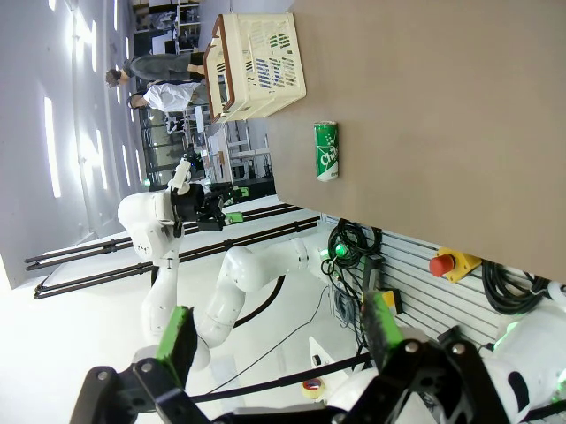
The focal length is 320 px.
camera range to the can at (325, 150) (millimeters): 710
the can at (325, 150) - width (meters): 0.051
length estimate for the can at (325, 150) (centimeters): 13.8
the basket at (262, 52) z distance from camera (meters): 0.738
